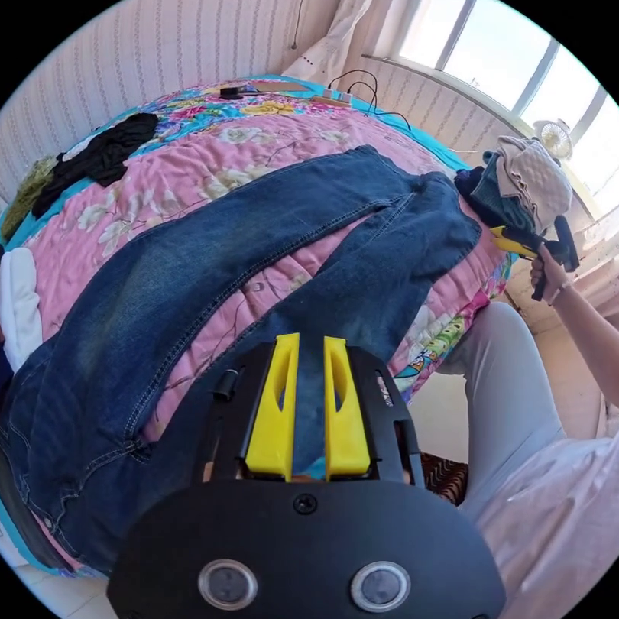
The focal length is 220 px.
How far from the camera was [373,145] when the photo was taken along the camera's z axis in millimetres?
533

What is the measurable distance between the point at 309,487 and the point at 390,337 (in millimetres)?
253

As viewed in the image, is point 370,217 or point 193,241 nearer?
point 193,241

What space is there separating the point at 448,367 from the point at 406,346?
253 millimetres

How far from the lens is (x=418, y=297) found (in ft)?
1.006

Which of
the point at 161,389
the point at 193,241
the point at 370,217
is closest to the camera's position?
the point at 161,389

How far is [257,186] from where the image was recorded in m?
0.356

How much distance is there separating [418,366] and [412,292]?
0.112 metres

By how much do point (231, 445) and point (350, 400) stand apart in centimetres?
4.8

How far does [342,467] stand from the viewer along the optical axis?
55mm

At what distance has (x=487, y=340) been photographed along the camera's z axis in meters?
0.339

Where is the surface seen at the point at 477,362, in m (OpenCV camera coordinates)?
(0.335, 0.096, 0.342)

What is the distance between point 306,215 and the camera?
0.334 metres

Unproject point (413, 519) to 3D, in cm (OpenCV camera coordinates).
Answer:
(2.7, 5.3, 3.4)

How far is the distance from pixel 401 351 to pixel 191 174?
20.47 inches

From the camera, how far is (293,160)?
0.428 metres

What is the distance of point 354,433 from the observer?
0.066 metres

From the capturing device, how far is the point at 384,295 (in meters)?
0.284

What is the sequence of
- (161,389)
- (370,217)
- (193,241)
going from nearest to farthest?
(161,389) → (193,241) → (370,217)

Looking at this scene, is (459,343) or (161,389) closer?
(161,389)

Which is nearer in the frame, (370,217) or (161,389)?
(161,389)

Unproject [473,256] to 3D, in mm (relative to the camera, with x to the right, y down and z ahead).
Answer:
(363, -129, 394)

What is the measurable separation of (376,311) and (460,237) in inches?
11.50
